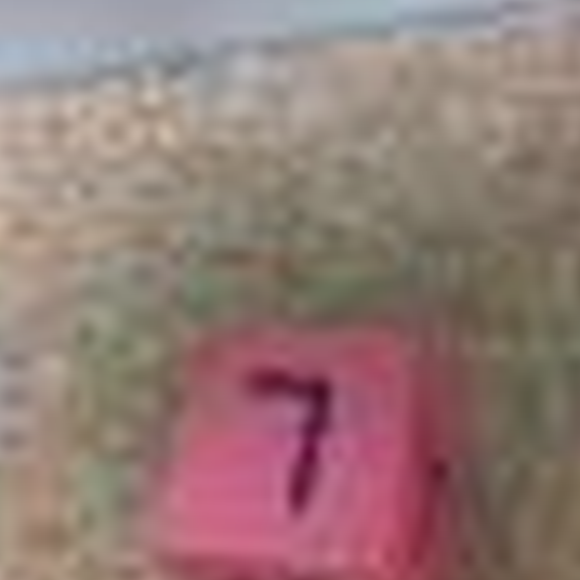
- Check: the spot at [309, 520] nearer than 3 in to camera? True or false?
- False.
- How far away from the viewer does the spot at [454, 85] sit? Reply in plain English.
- About 10.0 in from the camera.
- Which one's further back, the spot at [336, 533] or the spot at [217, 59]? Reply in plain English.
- I'd go with the spot at [217, 59].
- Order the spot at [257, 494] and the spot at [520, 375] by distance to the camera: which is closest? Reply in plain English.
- It looks like the spot at [257, 494] is nearer.
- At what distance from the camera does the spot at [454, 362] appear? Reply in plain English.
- I'd estimate 8.9 in.
